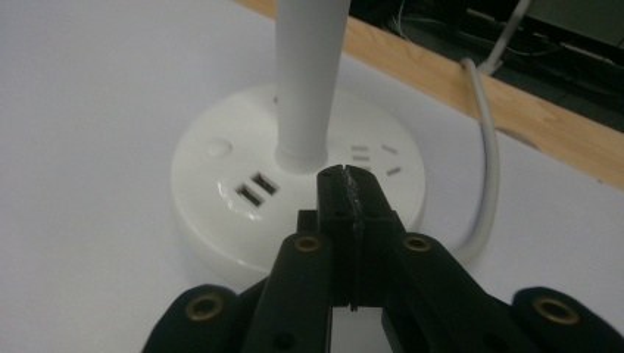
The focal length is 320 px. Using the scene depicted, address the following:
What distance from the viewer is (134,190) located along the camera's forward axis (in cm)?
16.5

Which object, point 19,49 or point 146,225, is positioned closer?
point 146,225

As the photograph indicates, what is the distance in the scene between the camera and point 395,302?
7.2 centimetres

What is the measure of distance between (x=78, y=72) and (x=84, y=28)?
6.3 centimetres

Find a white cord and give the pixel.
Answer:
[489, 161]

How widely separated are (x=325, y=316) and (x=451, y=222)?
0.137 metres

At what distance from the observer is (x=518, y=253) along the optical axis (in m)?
0.160

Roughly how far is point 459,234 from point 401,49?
0.220 meters

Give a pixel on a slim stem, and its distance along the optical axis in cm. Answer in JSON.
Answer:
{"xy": [308, 81], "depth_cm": 10.8}

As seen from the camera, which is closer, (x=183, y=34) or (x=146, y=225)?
(x=146, y=225)

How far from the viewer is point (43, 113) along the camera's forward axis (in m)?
0.194

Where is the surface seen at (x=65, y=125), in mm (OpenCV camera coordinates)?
(-147, -30, 189)

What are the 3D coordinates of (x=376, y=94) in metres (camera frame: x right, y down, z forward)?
(0.047, -0.059, 0.232)

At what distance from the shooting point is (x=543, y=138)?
252 millimetres

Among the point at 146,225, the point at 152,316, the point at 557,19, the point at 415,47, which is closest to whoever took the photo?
the point at 152,316

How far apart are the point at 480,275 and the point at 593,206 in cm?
9.4

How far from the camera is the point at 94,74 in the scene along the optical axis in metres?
0.222

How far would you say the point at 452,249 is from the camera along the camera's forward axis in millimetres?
158

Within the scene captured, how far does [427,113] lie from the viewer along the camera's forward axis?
0.224 m
